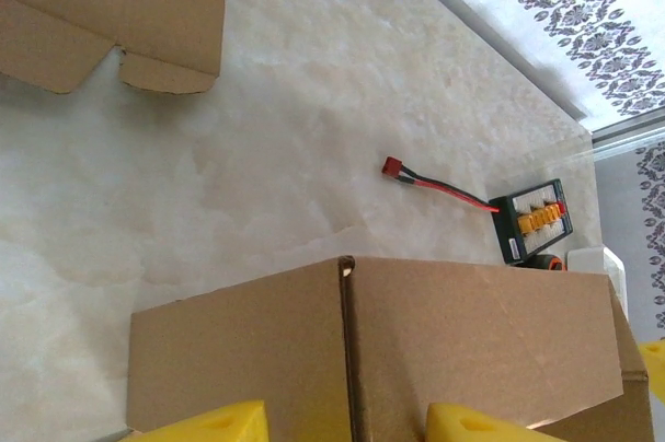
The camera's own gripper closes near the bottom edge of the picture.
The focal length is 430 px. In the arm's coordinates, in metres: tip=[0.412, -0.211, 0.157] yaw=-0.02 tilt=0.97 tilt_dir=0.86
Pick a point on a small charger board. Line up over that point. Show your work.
Small charger board: at (530, 219)
Where the gripper would land: (346, 423)
Error right in the image ~ 0.341 m
Error up in the image ~ 0.157 m
Image right, in the arm's axes = (cos(yaw), sin(yaw)) = (cos(-0.02), sin(-0.02)) = (1.000, -0.020)
Image up, in the arm's axes = (-sin(yaw), cos(yaw)) = (0.020, 1.000)
Move = error right * image right + error up * image up = 0.341 * (1.000, -0.020) + 0.157 * (0.020, 1.000) = (0.344, 0.150) m
Target = tip + move = (0.412, -0.211) + (0.344, 0.150) = (0.756, -0.061) m
Distance to move = sqrt(0.344**2 + 0.150**2) = 0.375 m
Lined up before moving (within 0.02 m)? 0.375 >= 0.02, so no
